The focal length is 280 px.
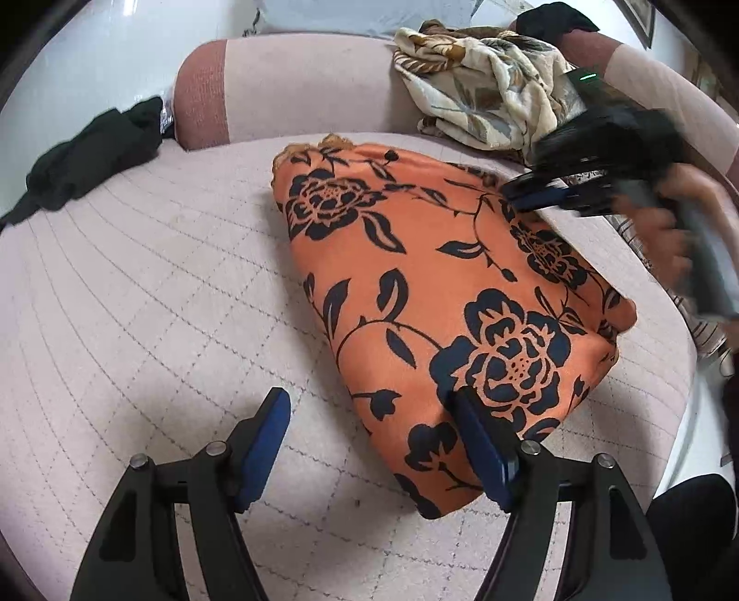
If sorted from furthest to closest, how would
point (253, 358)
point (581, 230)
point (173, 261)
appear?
point (581, 230), point (173, 261), point (253, 358)

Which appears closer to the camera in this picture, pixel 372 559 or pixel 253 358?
pixel 372 559

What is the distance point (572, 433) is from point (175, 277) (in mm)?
320

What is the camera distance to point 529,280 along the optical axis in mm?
156

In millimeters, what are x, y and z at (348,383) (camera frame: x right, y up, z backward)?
(-9, -30, -130)

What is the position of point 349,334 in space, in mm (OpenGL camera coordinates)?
(-9, -7, -132)

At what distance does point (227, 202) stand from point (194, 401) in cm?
20.5

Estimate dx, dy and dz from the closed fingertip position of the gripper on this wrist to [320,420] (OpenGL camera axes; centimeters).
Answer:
(-2.5, -1.9, -1.3)

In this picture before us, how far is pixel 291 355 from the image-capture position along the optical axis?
16.4 cm

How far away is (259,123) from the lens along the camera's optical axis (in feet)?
1.232

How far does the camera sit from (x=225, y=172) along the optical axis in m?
0.288

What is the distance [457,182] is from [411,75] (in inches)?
15.02

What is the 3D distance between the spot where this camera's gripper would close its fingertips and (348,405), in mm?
27

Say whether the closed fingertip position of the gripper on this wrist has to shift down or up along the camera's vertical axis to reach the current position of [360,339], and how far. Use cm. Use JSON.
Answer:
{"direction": "up", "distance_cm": 2.5}

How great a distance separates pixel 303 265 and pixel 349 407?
86 millimetres

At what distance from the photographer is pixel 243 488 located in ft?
0.204

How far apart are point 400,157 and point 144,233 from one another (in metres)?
0.250

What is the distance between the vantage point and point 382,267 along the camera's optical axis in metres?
0.144

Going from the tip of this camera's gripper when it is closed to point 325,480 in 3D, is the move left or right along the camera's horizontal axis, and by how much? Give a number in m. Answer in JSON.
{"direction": "left", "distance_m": 0.021}

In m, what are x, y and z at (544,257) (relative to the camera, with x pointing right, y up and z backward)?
(0.129, 0.044, -0.175)

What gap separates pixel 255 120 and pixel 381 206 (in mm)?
390

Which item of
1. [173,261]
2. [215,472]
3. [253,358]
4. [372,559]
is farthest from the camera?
[173,261]

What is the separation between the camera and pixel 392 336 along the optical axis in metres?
0.127

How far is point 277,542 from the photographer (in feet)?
0.326

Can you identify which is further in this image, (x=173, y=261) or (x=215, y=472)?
(x=173, y=261)

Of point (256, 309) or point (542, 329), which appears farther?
point (256, 309)

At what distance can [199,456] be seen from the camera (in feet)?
0.219
